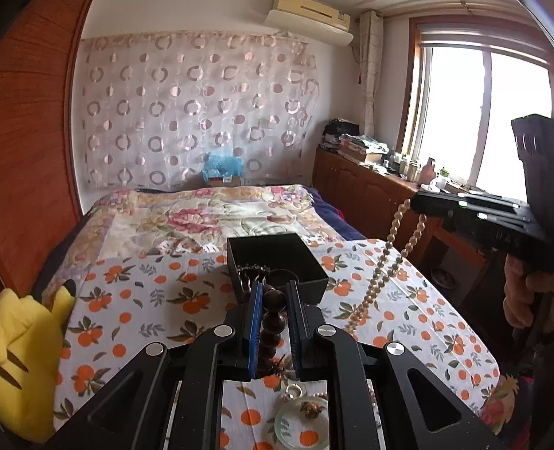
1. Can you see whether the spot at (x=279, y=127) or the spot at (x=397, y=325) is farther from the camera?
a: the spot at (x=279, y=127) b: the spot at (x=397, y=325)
a
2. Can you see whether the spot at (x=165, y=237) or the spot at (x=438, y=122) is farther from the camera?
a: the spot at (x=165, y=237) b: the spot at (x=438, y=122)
b
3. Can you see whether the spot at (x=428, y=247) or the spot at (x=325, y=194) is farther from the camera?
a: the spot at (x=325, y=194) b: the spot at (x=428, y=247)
a
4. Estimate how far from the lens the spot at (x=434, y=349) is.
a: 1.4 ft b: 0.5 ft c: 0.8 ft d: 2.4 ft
c
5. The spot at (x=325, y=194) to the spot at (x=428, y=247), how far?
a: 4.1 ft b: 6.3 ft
a
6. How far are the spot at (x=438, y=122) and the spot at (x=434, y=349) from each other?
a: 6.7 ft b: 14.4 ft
a
